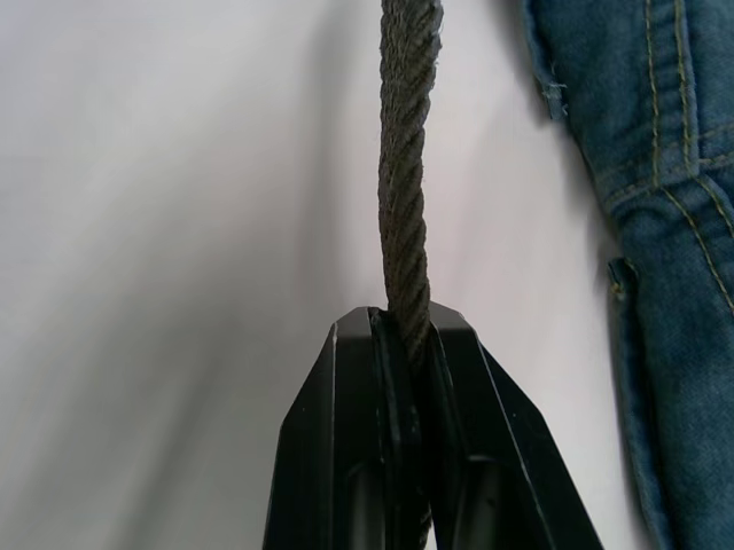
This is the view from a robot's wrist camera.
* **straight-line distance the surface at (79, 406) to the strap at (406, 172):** 11 centimetres
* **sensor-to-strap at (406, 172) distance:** 7 centimetres
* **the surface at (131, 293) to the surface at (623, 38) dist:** 18 centimetres
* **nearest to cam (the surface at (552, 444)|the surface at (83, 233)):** The surface at (552, 444)
